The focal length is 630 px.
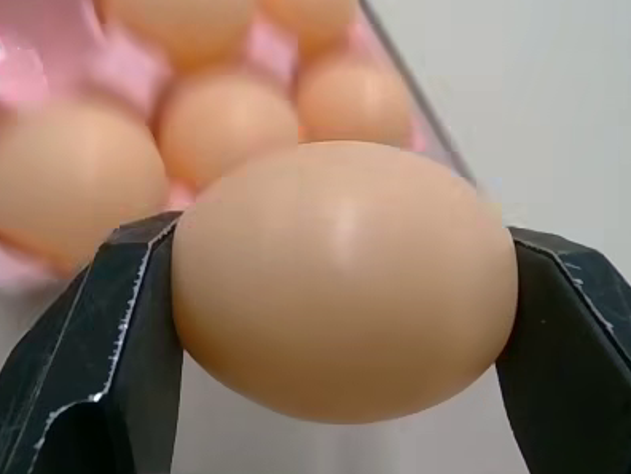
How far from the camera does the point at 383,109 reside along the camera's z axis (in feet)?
0.613

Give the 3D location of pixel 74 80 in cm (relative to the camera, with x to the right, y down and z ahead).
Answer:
(-6.1, -4.0, 15.4)

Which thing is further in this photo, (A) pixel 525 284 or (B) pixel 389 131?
(B) pixel 389 131

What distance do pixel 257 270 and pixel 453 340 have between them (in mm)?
26

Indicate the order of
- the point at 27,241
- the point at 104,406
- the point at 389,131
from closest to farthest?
the point at 104,406 < the point at 27,241 < the point at 389,131

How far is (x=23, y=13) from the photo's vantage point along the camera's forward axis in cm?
16.1

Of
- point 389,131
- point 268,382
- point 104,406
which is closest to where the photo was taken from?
point 104,406

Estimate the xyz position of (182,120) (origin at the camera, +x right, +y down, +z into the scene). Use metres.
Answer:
(-0.034, -0.030, 0.159)

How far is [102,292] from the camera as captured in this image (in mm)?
74

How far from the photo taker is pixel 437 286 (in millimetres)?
80

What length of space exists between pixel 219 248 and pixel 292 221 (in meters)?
0.011

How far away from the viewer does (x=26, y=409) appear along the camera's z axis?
0.061 meters

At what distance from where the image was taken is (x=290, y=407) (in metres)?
0.086

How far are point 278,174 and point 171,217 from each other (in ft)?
0.078

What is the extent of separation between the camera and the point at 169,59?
16.6 cm

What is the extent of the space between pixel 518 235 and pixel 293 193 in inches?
1.37

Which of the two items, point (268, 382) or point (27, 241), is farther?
point (27, 241)

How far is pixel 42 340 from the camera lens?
6.7 cm

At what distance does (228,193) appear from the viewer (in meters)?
0.088

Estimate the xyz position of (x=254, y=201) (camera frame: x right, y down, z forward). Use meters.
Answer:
(-0.008, -0.005, 0.084)

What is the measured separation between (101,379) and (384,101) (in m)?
0.143

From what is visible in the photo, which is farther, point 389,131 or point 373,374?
point 389,131

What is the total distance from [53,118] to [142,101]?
0.026 m
